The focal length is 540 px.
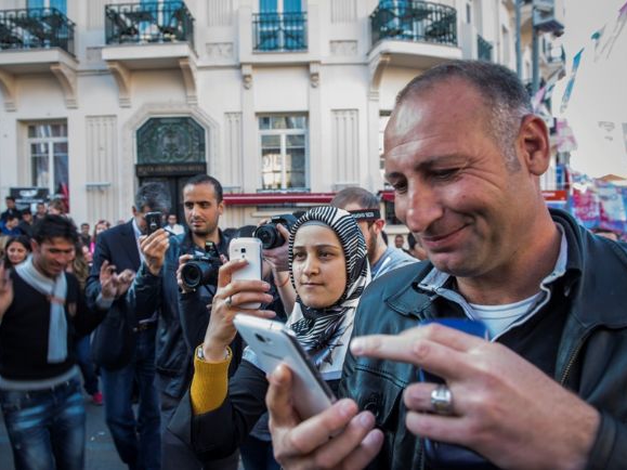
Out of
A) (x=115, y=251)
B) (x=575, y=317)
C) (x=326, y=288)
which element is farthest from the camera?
(x=115, y=251)

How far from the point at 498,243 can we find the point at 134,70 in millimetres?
13633

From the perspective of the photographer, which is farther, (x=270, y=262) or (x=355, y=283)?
(x=270, y=262)

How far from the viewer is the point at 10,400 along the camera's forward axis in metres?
2.96

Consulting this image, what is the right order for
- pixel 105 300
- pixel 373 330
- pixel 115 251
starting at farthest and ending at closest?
1. pixel 115 251
2. pixel 105 300
3. pixel 373 330

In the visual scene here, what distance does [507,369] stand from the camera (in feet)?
2.52

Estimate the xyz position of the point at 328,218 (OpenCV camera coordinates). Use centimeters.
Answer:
(7, -8, 242)

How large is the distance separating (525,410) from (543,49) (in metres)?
23.7

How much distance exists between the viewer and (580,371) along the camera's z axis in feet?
3.52

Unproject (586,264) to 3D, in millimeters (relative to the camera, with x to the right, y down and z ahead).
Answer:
(597, 65, 1192)

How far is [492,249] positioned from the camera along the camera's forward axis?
1171mm

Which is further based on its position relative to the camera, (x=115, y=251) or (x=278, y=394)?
(x=115, y=251)

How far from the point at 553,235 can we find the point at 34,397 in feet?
9.47

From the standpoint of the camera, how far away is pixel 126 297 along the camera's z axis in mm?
3752

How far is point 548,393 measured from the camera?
0.79m

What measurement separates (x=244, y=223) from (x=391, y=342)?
1229 centimetres

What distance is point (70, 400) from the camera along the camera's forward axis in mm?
3160

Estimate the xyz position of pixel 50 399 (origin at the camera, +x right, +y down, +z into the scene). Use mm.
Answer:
(-1513, 943, 3041)

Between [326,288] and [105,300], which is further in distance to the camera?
[105,300]

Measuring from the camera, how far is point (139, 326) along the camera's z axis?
12.7 ft

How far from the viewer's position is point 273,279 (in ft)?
9.66

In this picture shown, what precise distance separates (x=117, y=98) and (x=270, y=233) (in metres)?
12.1

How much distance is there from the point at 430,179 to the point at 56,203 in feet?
36.3
